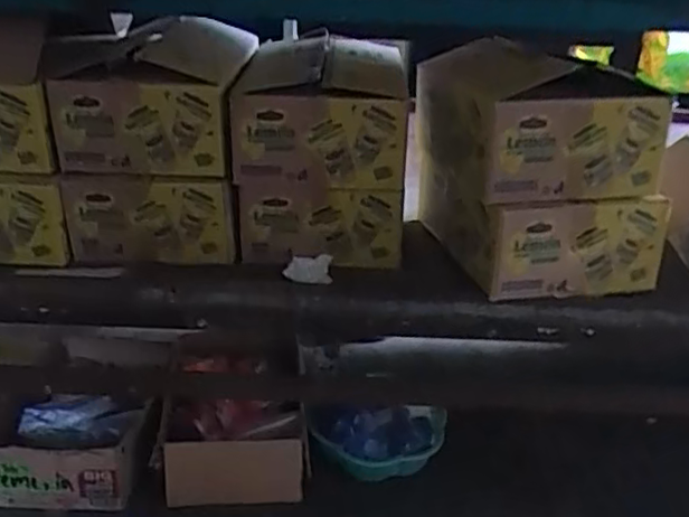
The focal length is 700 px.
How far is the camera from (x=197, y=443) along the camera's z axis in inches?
46.72

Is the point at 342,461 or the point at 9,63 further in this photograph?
the point at 342,461

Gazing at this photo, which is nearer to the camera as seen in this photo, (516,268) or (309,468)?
(516,268)

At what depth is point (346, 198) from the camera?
1.028 m

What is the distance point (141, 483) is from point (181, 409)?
6.66 inches

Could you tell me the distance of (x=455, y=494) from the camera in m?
1.230

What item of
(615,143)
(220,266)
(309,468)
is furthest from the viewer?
(309,468)

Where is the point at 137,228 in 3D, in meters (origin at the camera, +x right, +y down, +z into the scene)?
(-0.301, -0.043, 1.020)

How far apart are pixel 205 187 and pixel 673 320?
0.679 meters

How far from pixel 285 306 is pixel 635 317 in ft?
1.556

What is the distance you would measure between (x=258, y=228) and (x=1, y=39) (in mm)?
431

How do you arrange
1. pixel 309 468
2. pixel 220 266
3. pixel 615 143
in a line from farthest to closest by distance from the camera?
pixel 309 468
pixel 220 266
pixel 615 143

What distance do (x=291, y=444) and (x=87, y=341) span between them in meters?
0.515

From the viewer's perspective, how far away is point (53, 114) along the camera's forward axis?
0.938m

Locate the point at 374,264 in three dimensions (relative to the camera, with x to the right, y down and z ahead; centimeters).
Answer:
(4.6, 0.9, 108.3)

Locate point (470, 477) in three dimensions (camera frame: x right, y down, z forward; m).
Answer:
(0.221, 0.384, 1.235)

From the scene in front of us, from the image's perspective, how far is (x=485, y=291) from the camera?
945mm

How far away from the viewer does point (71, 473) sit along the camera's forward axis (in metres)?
1.156

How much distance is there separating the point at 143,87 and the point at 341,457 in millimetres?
704

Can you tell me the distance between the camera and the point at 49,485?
1157 millimetres

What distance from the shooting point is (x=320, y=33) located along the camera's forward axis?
127.7cm

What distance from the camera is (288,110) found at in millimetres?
957
